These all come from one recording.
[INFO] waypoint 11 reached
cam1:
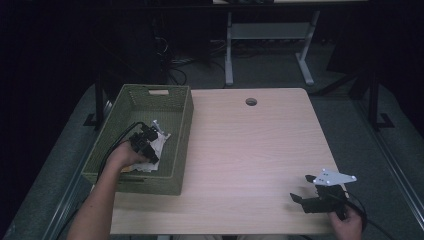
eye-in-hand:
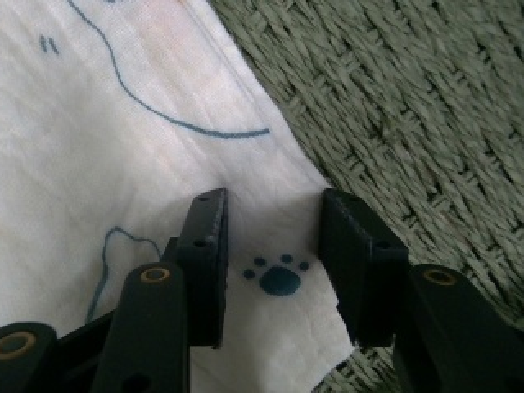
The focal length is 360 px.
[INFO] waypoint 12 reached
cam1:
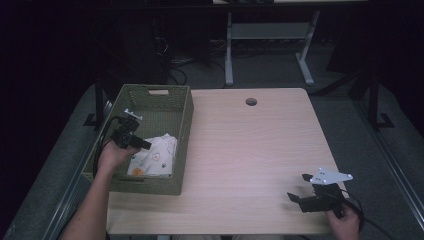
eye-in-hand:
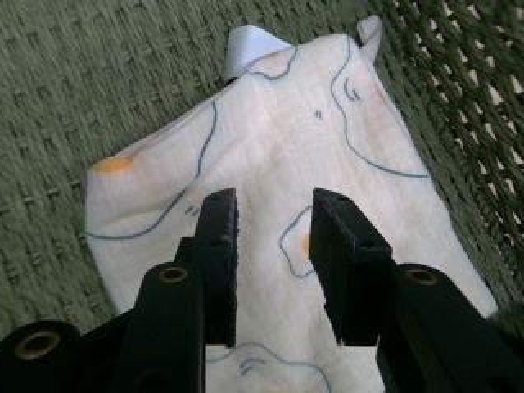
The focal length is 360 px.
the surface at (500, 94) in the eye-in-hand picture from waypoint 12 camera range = 15 centimetres
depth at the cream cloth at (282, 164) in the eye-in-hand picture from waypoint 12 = 15 centimetres
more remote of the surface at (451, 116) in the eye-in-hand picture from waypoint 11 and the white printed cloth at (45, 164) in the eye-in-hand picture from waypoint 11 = The surface at (451, 116) in the eye-in-hand picture from waypoint 11
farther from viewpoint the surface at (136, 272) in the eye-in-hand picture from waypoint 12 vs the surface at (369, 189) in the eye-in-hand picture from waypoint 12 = The surface at (369, 189) in the eye-in-hand picture from waypoint 12
